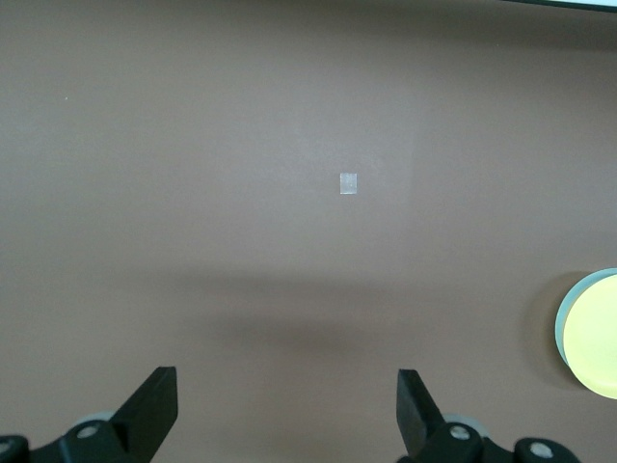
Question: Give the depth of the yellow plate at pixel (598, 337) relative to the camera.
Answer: About 55.0 centimeters.

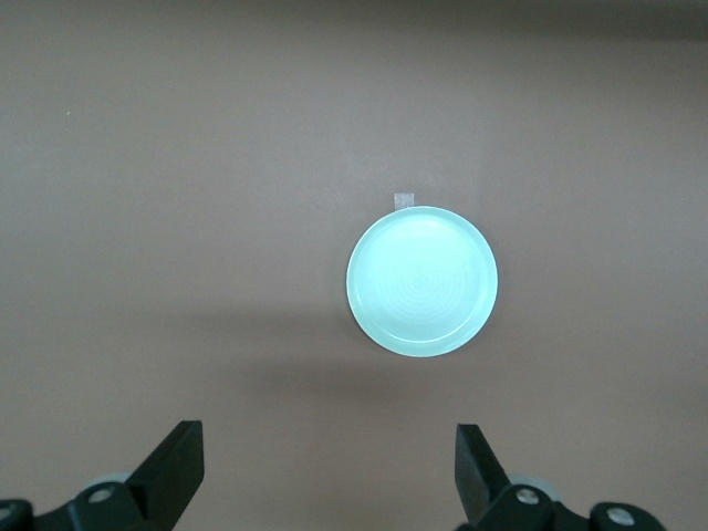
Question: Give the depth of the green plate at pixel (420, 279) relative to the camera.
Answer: About 53.6 centimeters.

